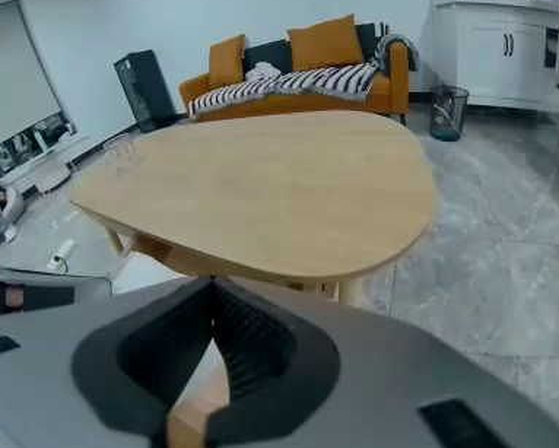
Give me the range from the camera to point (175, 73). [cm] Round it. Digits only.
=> 199
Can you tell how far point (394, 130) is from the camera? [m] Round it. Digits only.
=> 0.42
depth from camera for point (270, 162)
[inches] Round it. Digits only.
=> 16
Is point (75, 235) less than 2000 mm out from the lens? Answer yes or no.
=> yes
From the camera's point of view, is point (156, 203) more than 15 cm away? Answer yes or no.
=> yes
